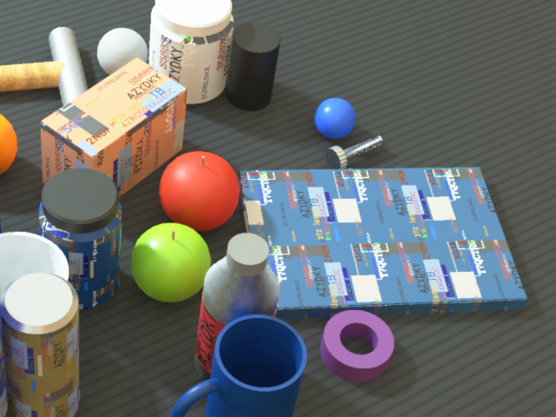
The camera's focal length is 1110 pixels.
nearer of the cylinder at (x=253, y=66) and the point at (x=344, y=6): the cylinder at (x=253, y=66)
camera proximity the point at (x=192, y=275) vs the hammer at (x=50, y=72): the point at (x=192, y=275)
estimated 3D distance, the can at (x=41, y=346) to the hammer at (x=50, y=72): 40cm
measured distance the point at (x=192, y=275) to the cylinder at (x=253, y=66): 25cm
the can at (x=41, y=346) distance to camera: 75cm
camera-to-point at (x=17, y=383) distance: 79cm
